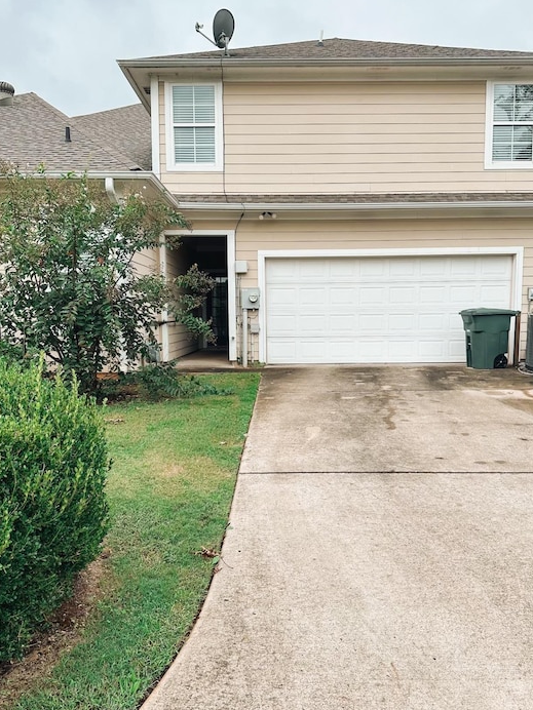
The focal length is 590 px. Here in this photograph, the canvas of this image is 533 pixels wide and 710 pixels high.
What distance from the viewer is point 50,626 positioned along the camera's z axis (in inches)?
101

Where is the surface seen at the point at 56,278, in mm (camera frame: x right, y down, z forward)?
(-2404, -874, 6830)

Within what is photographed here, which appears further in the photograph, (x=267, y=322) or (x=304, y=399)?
(x=267, y=322)

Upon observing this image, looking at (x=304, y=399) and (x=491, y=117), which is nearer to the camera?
(x=304, y=399)

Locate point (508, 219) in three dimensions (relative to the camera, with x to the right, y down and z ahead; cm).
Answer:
(436, -244, 1063)

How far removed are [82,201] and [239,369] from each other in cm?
456

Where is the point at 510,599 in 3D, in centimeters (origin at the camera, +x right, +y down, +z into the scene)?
(119, 120, 281)

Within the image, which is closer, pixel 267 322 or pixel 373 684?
pixel 373 684

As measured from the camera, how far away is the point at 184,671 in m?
2.28

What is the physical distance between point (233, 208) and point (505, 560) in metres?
8.28

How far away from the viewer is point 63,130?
10588 millimetres

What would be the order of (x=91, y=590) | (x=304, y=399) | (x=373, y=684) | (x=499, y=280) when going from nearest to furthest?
(x=373, y=684) < (x=91, y=590) < (x=304, y=399) < (x=499, y=280)

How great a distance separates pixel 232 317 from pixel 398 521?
7457mm

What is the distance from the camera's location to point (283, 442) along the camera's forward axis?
5.73m

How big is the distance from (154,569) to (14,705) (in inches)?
40.7

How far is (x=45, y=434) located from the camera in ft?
7.62

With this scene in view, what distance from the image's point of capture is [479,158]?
11.0 meters

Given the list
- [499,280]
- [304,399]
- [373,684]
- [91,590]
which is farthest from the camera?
[499,280]

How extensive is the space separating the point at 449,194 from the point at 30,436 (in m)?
10.1

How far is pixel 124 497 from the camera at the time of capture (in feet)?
13.3

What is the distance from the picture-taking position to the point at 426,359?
10881 mm

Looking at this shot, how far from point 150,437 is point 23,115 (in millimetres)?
8400

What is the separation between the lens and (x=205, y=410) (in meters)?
6.95
